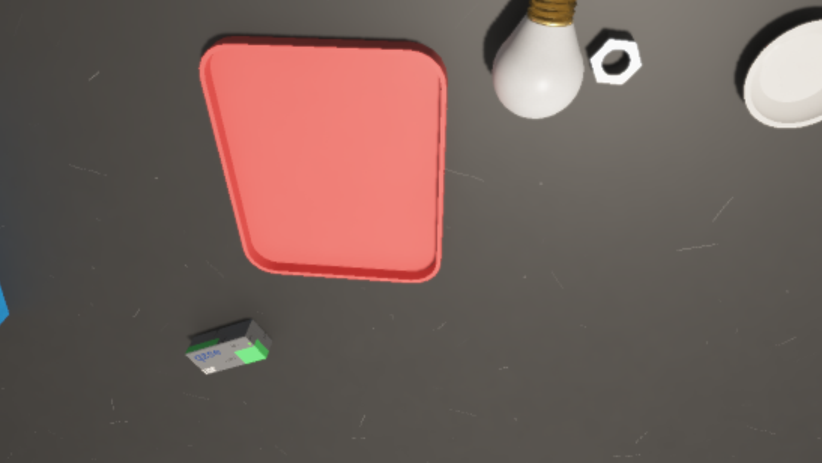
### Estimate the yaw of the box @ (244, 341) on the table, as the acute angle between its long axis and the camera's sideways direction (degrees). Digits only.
27

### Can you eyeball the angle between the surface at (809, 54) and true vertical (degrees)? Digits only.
90

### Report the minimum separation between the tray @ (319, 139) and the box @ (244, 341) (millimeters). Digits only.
81

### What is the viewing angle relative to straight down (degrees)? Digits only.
39

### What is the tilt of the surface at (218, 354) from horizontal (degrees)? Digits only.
2

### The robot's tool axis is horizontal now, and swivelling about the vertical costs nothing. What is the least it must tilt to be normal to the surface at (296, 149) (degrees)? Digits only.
90

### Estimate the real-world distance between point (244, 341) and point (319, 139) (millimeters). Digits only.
224

